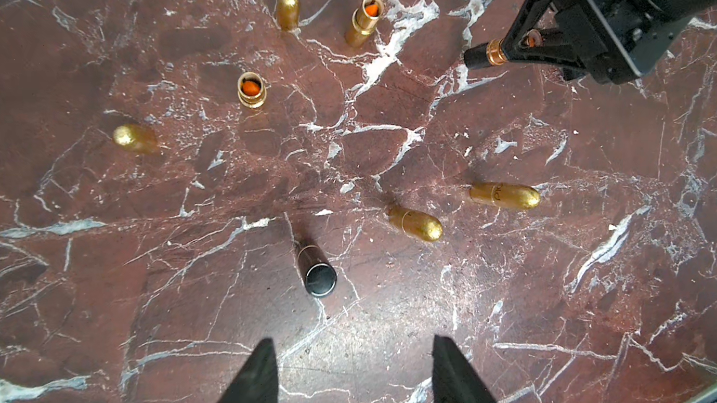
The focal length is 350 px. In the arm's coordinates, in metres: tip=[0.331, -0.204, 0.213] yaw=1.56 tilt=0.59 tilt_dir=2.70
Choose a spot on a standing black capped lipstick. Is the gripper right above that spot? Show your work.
Standing black capped lipstick: at (315, 271)
Spot straight below the gripper: (290, 236)
Gap right in the picture ≈ 0.007 m
Gap up in the picture ≈ -0.008 m
Picture right, in the arm's axes = (cos(yaw), sin(yaw)) = (cos(1.56), sin(1.56)) = (0.011, 1.000)
Picture up, in the arm's axes = (-sin(yaw), cos(yaw)) = (-1.000, 0.011)
Move = gap right · picture right + gap up · picture up = 0.007 · (0.011, 1.000) + (-0.008) · (-1.000, 0.011) = (0.008, 0.007) m
New position = tip + move = (0.331, -0.204) + (0.008, 0.007) = (0.339, -0.197) m
Distance to move = √(0.008² + 0.007²) = 0.011 m
Lined up (within 0.02 m)? 0.011 < 0.02, so yes
